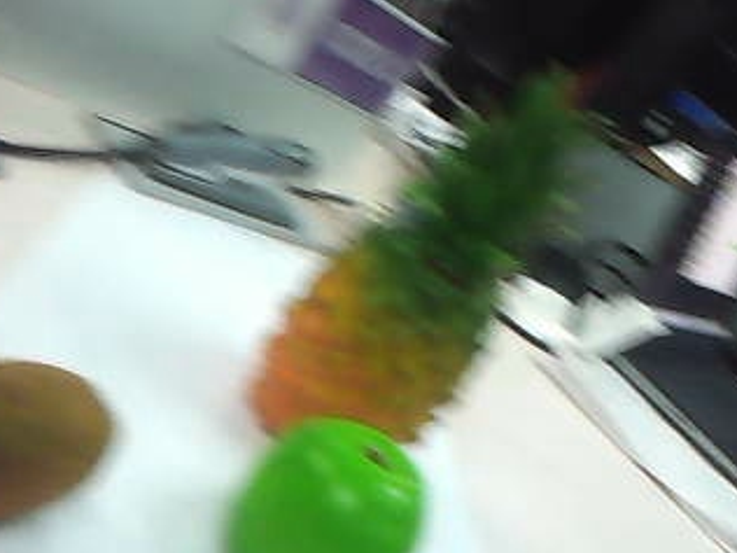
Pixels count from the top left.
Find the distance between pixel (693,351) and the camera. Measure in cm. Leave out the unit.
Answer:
124.7
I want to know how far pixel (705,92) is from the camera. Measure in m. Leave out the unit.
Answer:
1.369
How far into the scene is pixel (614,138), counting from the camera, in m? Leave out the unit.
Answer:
1.252
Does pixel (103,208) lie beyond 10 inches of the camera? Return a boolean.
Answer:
true
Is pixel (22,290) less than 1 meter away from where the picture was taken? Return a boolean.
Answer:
true
